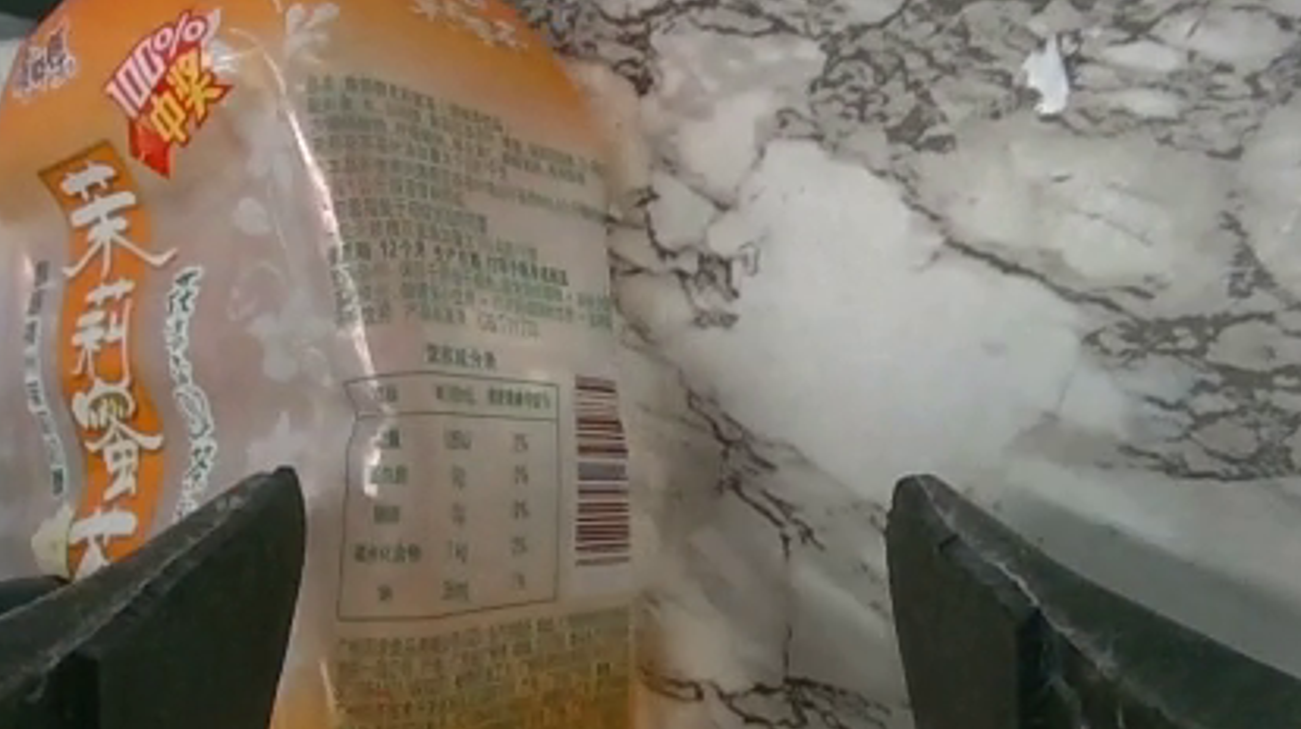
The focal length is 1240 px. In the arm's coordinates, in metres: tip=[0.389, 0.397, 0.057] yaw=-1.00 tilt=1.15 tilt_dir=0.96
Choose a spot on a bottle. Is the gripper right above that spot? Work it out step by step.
Bottle: pixel (287, 202)
Going straight down, the gripper lands at: (787, 505)
Gap right in the image: about -0.030 m
Gap up in the image: about 0.038 m
Image right, in the arm's axes = (cos(yaw), sin(yaw)) = (cos(-1.00), sin(-1.00)) = (0.540, -0.841)
Image up, in the arm's axes = (-sin(yaw), cos(yaw)) = (0.841, 0.540)
Move = gap right * image right + gap up * image up = -0.030 * (0.540, -0.841) + 0.038 * (0.841, 0.540) = (0.016, 0.046) m
New position = tip + move = (0.389, 0.397) + (0.016, 0.046) = (0.405, 0.443) m
Length of the move = sqrt(0.016^2 + 0.046^2) = 0.049 m
Lined up (within 0.02 m)? 0.049 >= 0.02, so no
